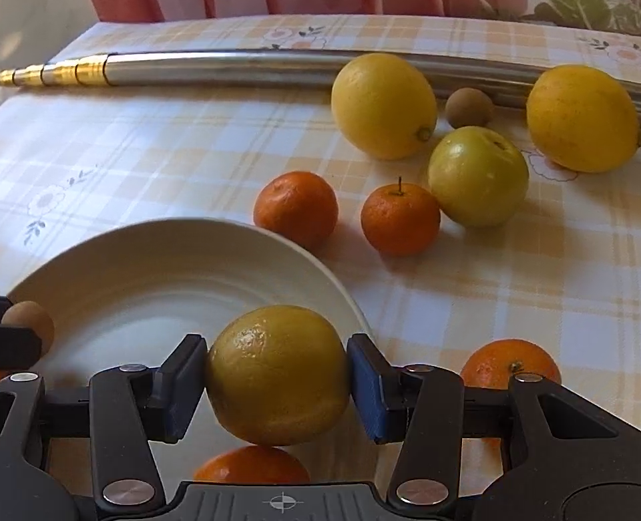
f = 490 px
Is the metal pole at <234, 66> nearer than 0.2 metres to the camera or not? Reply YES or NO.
NO
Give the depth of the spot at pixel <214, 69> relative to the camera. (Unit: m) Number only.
0.347
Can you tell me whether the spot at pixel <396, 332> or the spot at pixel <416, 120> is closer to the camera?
spot at pixel <396, 332>
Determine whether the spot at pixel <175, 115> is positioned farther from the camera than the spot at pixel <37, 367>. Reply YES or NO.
YES
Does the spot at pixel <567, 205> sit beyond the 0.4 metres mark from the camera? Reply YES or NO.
NO
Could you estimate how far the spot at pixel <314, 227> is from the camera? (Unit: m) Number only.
0.228
